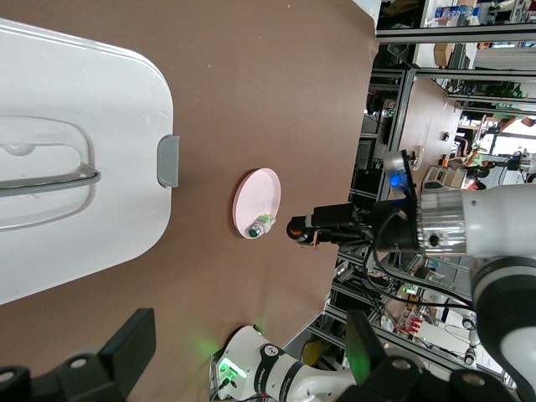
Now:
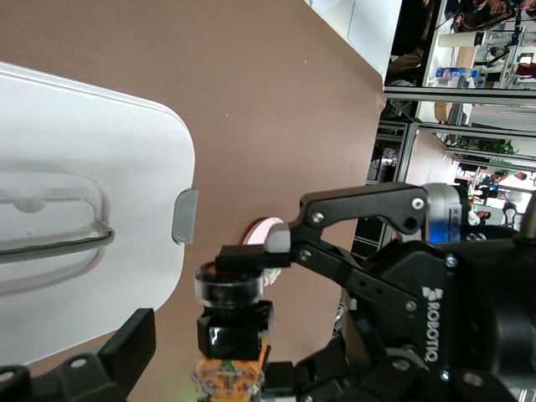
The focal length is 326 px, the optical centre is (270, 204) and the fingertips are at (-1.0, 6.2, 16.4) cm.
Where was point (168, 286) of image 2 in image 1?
[159, 227]
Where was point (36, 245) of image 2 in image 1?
[30, 185]
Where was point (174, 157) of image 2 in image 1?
[152, 104]
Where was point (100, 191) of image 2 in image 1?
[84, 137]
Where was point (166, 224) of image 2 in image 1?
[150, 168]
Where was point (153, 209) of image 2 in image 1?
[137, 154]
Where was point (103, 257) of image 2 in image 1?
[93, 199]
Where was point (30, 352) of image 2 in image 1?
[33, 282]
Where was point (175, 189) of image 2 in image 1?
[156, 135]
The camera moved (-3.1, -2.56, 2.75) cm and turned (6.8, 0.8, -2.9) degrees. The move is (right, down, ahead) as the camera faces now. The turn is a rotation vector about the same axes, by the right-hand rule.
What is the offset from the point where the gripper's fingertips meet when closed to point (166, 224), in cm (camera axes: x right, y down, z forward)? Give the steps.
Same point in image 1: (150, 168)
Lens distortion: small
Corrected for the turn = (150, 168) rotated by (-6.8, -0.8, 2.9) degrees = (147, 201)
Disparity in y = 201 - 224 = -23 px
Pixels from centre = 201 - 204 = -3 px
Depth = (focal length · move down - pixels from centre · move ahead) / disparity = (326 · (-2.56) - (-3) · 2.75) / (-23) = (-834.56 - (-8.25)) / (-23) = -826.31 / (-23) = 35.9 cm
Right of the camera = (x - centre x) · depth / focal length = (166 - 270) · 35.9 / 326 = -11.5 cm
Down from the camera = (y - centre y) · depth / focal length = (224 - 204) · 35.9 / 326 = 2.2 cm
From the fingertips = (right, down, depth) - fingertips = (-11.5, 2.2, 35.9) - (-1.0, 6.2, 16.4) = (-10.5, -4.0, 19.5) cm
Would the fingertips close on that exact spot? no
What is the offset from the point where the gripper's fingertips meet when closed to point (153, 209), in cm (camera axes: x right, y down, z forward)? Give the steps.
Same point in image 1: (137, 154)
Lens distortion: small
Corrected for the turn = (137, 154) rotated by (-6.8, -0.8, 2.9) degrees = (135, 186)
Disparity in y = 186 - 209 = -23 px
Pixels from centre = 186 - 204 = -18 px
Depth = (focal length · move down - pixels from centre · move ahead) / disparity = (326 · (-2.56) - (-18) · 2.75) / (-23) = (-834.56 - (-49.5)) / (-23) = -785.06 / (-23) = 34.1 cm
Right of the camera = (x - centre x) · depth / focal length = (153 - 270) · 34.1 / 326 = -12.2 cm
Down from the camera = (y - centre y) · depth / focal length = (209 - 204) · 34.1 / 326 = 0.5 cm
From the fingertips = (right, down, depth) - fingertips = (-12.2, 0.5, 34.1) - (-1.0, 6.2, 16.4) = (-11.2, -5.7, 17.7) cm
Would the fingertips close on that exact spot? no
